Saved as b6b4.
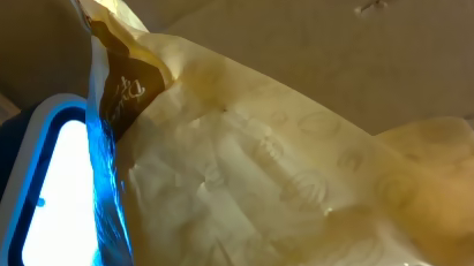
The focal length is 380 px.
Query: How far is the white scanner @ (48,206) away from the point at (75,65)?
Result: Around 112 millimetres
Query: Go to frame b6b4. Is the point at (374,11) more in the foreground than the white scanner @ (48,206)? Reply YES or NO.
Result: NO
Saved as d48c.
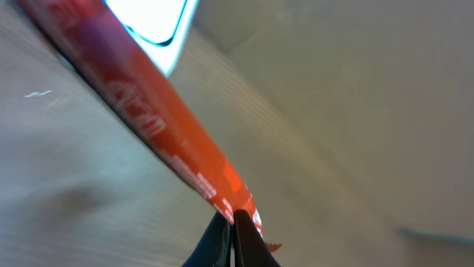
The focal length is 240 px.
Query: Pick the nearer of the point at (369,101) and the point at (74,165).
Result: The point at (74,165)
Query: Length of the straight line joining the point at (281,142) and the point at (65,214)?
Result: Around 303 millimetres
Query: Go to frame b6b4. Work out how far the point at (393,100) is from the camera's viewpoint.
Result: Around 241 millimetres
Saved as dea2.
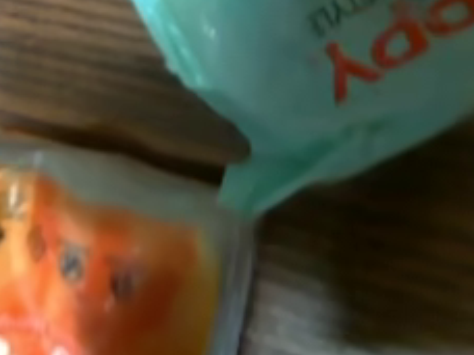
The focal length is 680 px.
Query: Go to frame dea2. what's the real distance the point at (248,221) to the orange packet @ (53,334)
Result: Around 34 millimetres
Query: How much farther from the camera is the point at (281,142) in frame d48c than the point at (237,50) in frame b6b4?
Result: 182 millimetres
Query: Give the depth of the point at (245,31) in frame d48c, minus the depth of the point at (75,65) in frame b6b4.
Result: 99 millimetres
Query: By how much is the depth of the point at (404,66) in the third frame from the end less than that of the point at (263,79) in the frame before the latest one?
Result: 166 millimetres
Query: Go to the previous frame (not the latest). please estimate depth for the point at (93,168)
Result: Around 243 millimetres
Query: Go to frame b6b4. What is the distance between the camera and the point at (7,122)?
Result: Around 172 millimetres
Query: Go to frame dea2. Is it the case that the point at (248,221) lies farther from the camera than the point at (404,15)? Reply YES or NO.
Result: YES
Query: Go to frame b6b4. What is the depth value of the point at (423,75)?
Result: Around 229 millimetres
